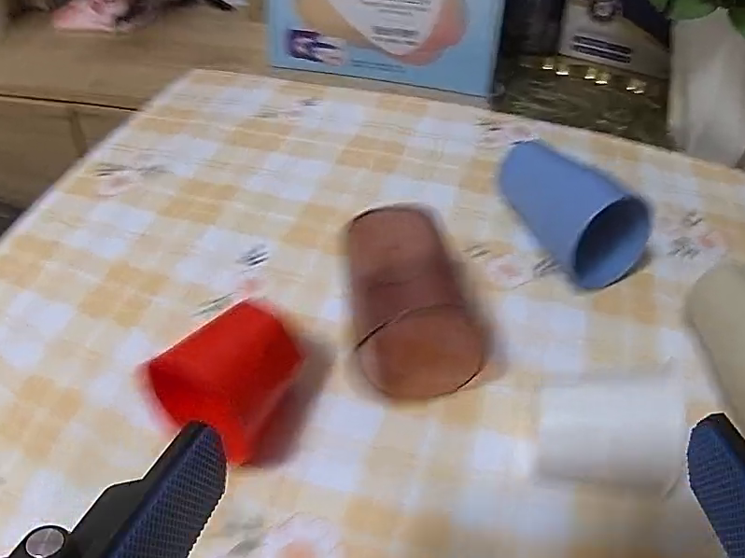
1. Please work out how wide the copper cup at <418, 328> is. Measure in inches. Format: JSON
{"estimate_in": 2.3}
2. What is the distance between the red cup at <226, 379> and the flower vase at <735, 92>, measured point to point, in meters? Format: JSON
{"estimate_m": 0.493}
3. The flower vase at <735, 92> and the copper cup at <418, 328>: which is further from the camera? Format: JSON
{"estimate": "flower vase"}
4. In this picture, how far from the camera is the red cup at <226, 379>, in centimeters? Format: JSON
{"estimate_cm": 23.2}
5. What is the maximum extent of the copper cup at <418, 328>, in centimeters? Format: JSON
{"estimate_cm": 10.6}
